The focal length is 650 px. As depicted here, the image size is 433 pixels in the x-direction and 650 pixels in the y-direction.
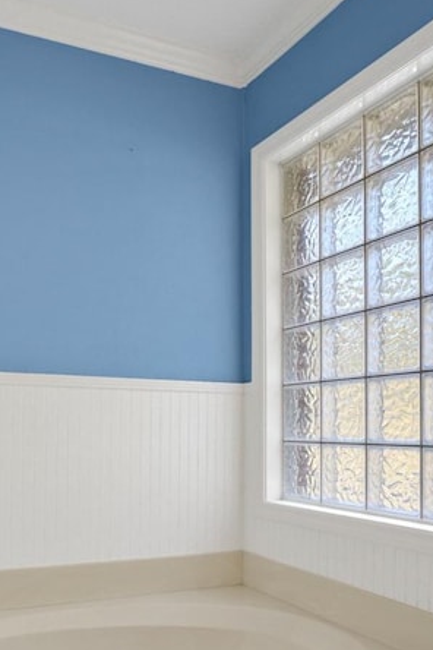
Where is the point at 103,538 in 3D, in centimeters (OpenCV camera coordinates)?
(-38, 72, 210)

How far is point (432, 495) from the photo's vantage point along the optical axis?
1.75m

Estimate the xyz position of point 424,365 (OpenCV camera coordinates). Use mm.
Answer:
(544, 121, 1812)

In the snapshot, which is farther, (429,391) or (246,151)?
(246,151)

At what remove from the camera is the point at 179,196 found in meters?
2.46

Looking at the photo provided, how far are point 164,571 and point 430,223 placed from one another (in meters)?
1.37

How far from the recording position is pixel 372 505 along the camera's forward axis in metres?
1.93

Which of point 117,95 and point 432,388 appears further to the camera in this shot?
point 117,95

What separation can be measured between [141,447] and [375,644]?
0.97 m

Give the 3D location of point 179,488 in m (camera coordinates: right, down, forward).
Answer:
(-0.14, 0.59, 2.28)

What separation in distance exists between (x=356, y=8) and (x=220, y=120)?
638 millimetres

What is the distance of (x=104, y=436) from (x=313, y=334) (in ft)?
2.59

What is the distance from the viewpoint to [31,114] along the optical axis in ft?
7.24

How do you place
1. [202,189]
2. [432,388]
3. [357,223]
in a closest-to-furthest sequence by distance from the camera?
[432,388]
[357,223]
[202,189]

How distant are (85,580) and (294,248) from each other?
1.36m

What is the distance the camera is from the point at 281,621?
1.94 m

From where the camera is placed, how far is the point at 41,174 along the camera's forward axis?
86.1 inches

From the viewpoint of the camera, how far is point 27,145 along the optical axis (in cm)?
218

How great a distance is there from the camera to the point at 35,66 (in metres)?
2.24

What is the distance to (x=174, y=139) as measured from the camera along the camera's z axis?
2489mm

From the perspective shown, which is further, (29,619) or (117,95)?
(117,95)

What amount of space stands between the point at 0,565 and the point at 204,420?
882 millimetres

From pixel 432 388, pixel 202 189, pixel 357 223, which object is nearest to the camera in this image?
pixel 432 388
